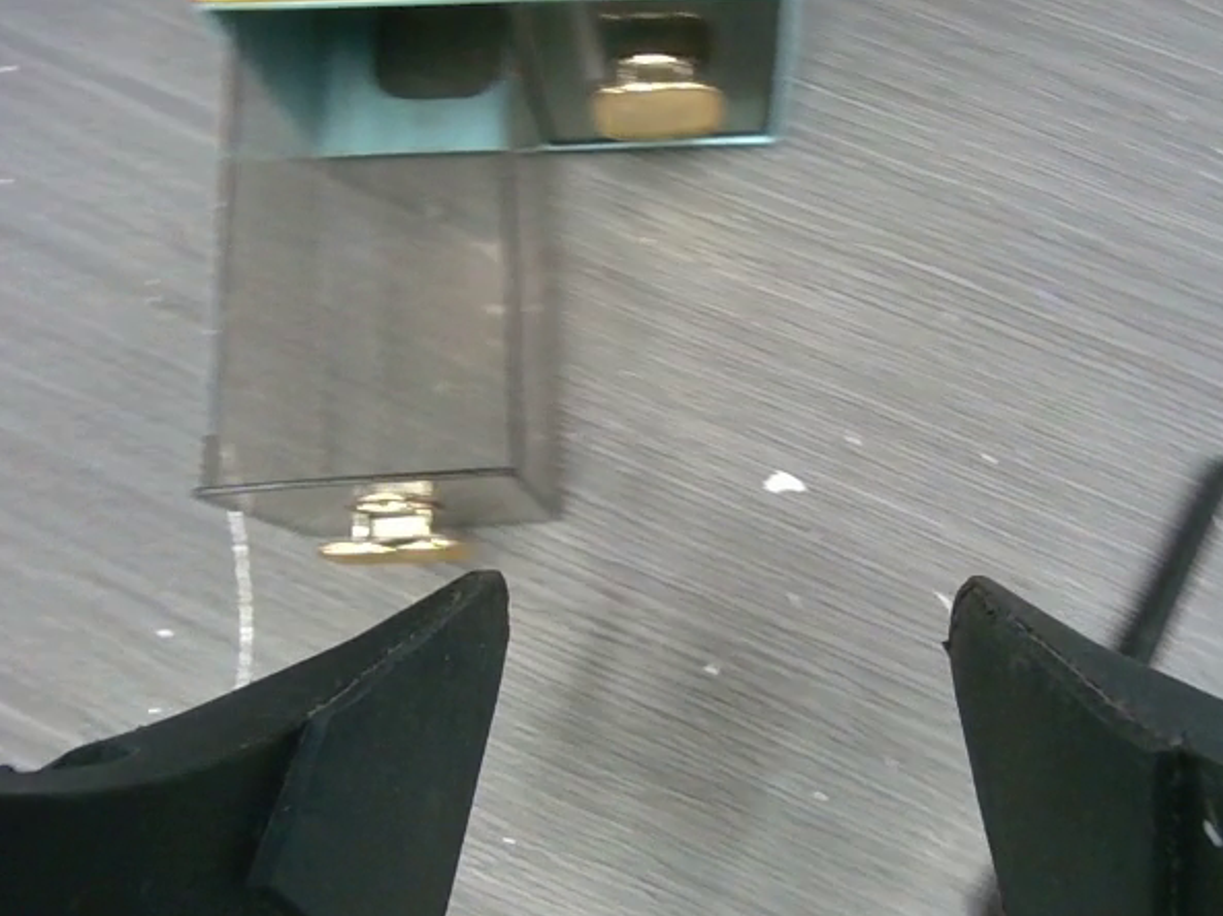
<question>Could you tell me how long the gold knob at pixel (656,106) is in the real world? Reply in plain English.</question>
<answer>It's 3.9 cm long.</answer>
<question>The gold knob at pixel (656,106) — depth? Reply in plain English.</question>
<answer>Somewhere near 27.2 cm.</answer>
<question>Determine the physical width of the gold knob at pixel (656,106). Reply in plain English.</question>
<answer>I'd estimate 2.5 cm.</answer>
